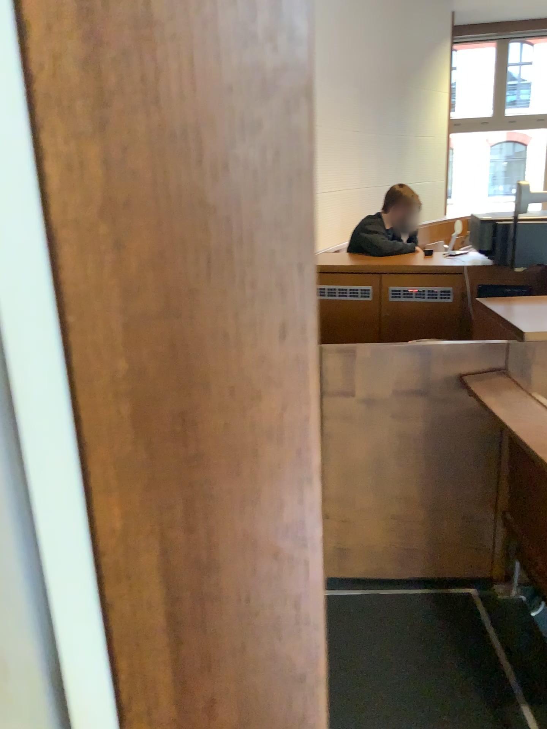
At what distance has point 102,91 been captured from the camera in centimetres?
23

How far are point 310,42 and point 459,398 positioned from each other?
1791 mm

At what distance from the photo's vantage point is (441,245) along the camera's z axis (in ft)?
11.4

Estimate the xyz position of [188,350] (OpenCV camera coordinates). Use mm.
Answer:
(-37, -3, 266)

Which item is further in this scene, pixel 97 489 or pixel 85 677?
pixel 85 677

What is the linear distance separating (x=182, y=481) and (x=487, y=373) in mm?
1724

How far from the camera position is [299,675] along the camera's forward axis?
0.33m

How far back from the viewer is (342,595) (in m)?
2.07

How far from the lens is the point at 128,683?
318 mm

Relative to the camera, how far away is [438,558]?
209 centimetres

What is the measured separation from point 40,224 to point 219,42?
4.1 inches

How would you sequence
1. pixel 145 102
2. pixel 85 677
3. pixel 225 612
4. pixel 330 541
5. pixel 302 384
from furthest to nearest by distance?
pixel 330 541, pixel 85 677, pixel 225 612, pixel 302 384, pixel 145 102

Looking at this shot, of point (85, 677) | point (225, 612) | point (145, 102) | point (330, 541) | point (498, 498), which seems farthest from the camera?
point (330, 541)

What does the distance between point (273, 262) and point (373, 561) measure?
6.64 ft

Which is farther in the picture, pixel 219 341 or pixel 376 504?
pixel 376 504

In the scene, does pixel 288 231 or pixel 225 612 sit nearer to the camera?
pixel 288 231

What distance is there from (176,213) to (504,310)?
7.01 feet

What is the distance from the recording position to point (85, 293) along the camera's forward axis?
254mm

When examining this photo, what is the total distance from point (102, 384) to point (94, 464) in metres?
0.04

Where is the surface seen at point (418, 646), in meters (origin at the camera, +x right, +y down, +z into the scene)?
(0.44, 0.86, 1.81)

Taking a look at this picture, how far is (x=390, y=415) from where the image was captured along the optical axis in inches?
76.7

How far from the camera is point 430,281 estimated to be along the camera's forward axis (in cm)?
320

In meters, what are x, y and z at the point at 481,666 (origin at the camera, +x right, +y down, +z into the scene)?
(0.59, 0.88, 1.73)
